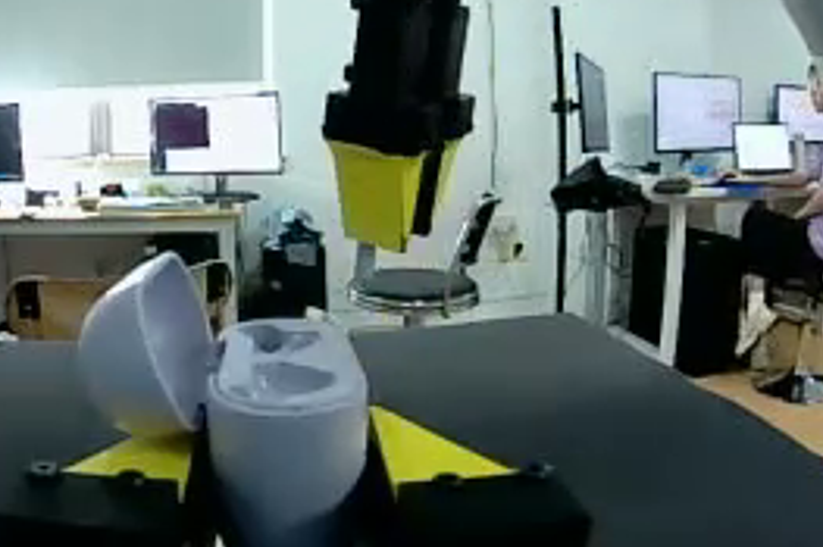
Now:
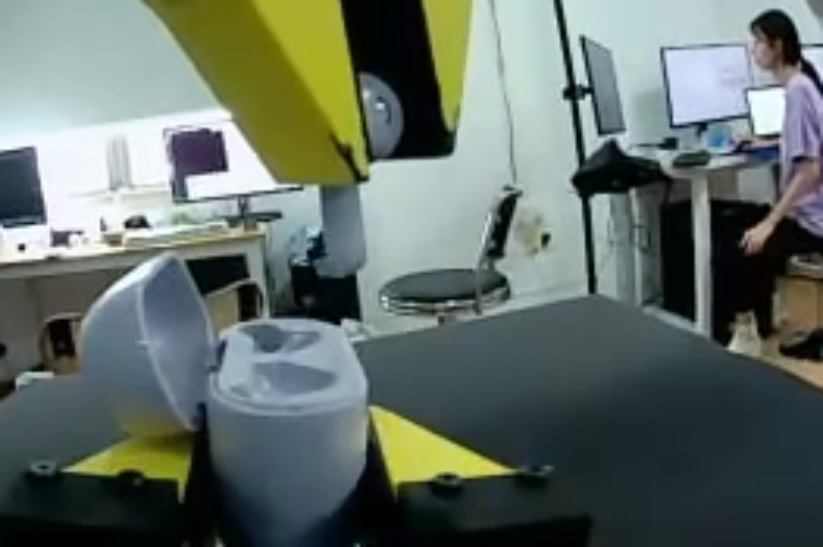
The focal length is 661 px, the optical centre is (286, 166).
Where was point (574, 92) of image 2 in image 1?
[562, 106]
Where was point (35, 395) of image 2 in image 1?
[6, 363]
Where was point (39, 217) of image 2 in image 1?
[16, 174]
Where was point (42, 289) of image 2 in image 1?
[12, 247]
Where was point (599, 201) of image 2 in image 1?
[575, 218]
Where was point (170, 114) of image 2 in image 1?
[159, 84]
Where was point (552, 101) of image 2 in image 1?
[539, 113]
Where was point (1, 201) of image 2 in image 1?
out of view
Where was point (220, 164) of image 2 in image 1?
[202, 139]
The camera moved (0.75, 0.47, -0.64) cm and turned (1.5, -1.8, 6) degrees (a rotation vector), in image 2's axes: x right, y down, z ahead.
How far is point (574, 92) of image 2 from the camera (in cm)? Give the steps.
Same point in image 1: (562, 106)
Lens distortion: too large to triangulate
Depth by eye ~ 239.5 cm
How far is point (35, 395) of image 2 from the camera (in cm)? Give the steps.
Same point in image 1: (6, 363)
Lens distortion: too large to triangulate
Depth by eye ~ 62.8 cm
